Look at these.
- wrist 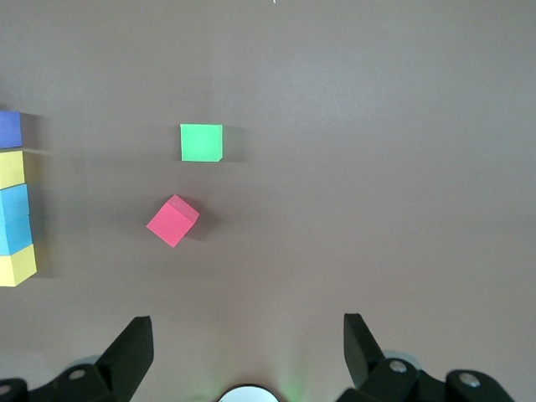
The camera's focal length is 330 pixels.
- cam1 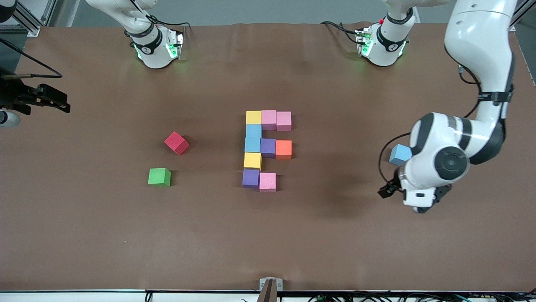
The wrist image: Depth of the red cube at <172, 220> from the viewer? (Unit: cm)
55.9 cm
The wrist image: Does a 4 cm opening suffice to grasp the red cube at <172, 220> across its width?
no
